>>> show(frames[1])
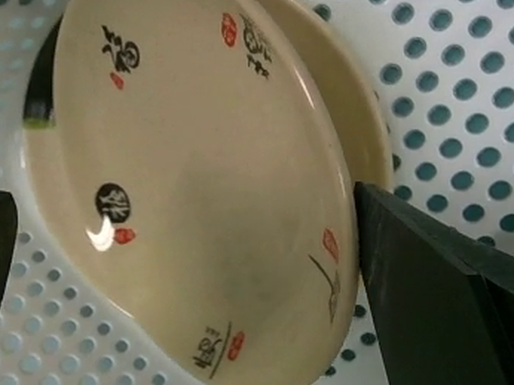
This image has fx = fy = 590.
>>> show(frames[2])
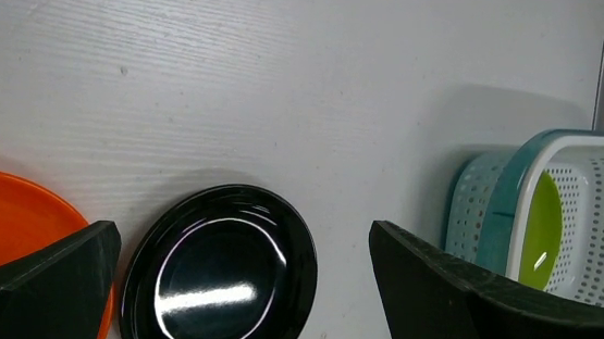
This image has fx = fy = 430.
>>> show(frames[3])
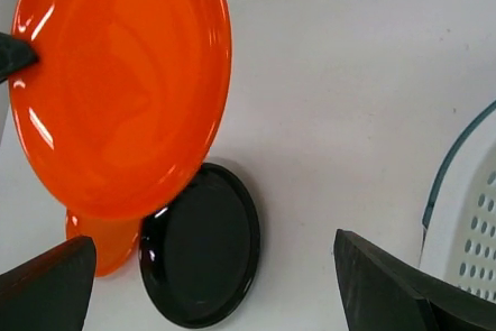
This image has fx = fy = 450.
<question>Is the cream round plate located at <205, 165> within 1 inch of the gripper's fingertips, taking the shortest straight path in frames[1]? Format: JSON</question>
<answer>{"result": false}</answer>
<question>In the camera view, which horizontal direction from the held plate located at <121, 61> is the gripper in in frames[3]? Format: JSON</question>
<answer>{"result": "right"}</answer>
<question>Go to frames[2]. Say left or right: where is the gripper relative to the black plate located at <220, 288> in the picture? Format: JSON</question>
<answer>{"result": "right"}</answer>
